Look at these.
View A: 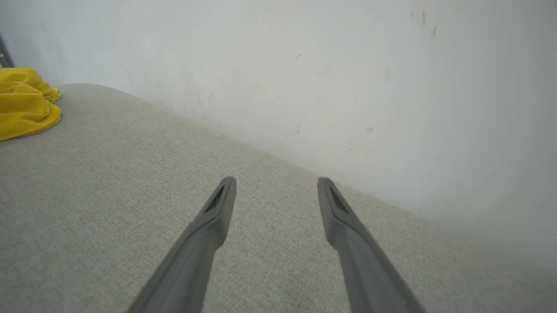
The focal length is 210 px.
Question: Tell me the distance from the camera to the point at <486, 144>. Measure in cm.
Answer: 26.5 cm, roughly.

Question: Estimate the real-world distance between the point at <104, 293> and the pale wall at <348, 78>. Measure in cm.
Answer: About 34.9 cm, straight-line.

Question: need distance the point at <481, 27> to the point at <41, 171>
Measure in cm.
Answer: I'd say 48.4 cm.

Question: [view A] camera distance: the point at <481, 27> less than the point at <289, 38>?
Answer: Yes.

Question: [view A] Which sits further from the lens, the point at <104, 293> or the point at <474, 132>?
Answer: Farther: the point at <474, 132>

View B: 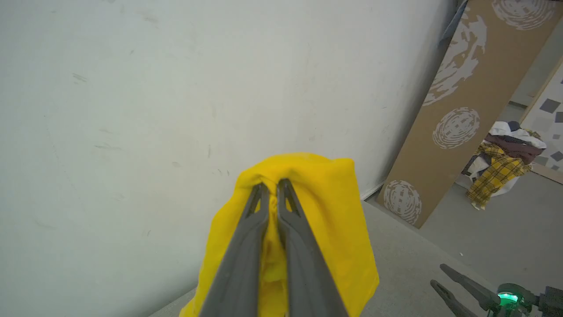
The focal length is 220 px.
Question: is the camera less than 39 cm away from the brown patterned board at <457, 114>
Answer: No.

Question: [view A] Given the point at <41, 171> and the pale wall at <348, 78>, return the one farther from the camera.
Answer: My answer is the pale wall at <348, 78>.

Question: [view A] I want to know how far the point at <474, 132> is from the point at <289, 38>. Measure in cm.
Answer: They're about 28.9 cm apart.

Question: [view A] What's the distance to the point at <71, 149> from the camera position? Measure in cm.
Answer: Roughly 24.1 cm.

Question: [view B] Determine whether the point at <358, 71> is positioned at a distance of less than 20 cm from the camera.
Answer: No.

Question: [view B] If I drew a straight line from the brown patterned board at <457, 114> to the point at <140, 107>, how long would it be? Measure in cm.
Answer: Somewhere around 92.1 cm.

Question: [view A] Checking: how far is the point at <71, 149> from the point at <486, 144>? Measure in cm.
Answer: That's roughly 50.9 cm.

